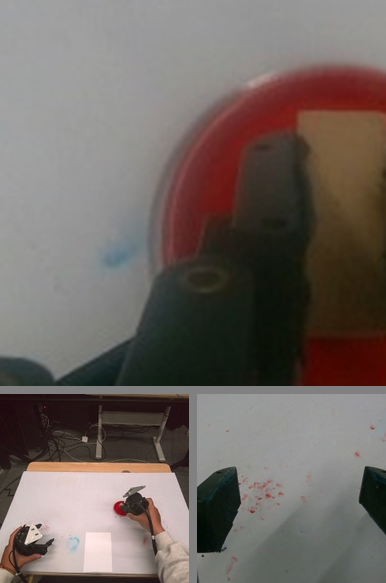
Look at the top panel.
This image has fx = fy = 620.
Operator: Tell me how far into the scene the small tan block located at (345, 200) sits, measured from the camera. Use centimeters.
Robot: Roughly 10 centimeters from the viewpoint.
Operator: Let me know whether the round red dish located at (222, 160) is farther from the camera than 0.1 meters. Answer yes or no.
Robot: Yes.
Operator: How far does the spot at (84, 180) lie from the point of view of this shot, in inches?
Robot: Roughly 6 inches.
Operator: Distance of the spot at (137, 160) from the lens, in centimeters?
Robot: I'd say 15 centimeters.
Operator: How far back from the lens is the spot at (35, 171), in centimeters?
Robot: Maybe 15 centimeters.
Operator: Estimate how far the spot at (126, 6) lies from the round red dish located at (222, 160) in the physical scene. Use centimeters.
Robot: 5 centimeters
